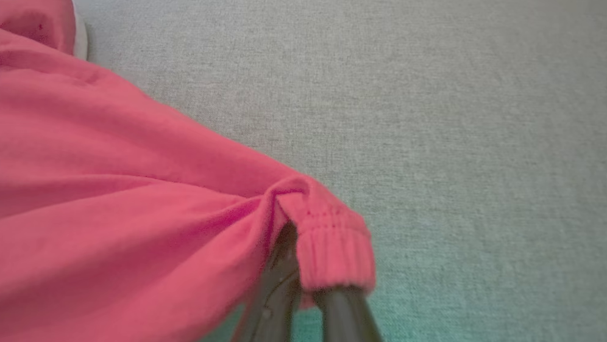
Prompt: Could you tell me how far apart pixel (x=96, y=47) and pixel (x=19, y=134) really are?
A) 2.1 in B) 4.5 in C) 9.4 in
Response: B

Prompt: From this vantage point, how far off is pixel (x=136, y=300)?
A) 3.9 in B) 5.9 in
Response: A

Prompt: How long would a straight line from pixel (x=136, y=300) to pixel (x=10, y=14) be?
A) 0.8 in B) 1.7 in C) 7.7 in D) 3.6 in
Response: C

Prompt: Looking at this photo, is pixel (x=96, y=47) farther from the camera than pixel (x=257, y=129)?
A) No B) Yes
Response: B

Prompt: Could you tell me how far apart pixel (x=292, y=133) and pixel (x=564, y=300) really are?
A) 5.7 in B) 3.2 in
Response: A

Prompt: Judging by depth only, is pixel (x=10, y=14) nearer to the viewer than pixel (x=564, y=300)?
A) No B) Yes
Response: A

